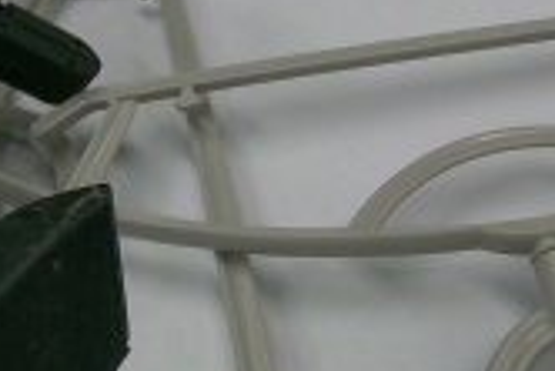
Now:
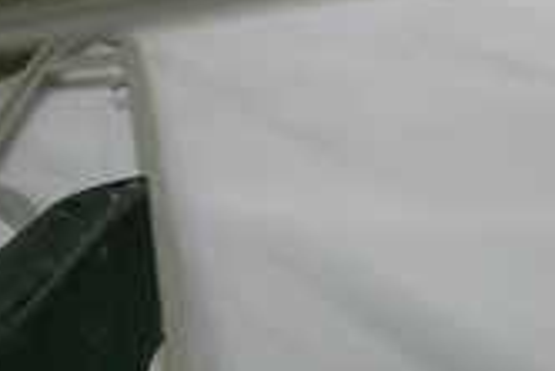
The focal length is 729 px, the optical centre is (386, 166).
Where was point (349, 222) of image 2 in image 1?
[427, 149]
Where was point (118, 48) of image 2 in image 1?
out of view
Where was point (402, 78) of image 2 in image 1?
out of view
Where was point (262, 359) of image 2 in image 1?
[343, 311]
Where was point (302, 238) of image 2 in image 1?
[375, 169]
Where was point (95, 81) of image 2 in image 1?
out of view
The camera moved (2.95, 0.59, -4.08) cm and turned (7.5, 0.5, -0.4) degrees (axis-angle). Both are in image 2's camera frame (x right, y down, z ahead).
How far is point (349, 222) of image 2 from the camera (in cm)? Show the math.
In image 1: (427, 149)
Lens distortion: small
Corrected for the turn = (427, 149) rotated by (-7.5, -0.5, 0.4) degrees = (421, 245)
Disparity in x = 421 - 349 = 72 px
Pixels from centre = 421 - 386 = 35 px
Depth = (focal length * move right - pixels from centre * move ahead) / disparity = (729 * 2.95 - 35 * (-4.08)) / 72 = (2150.55 - (-142.8)) / 72 = 2293.35 / 72 = 31.9 cm
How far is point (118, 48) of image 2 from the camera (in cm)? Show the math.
In image 1: out of view, so can't triangulate
Depth ~ 45.5 cm
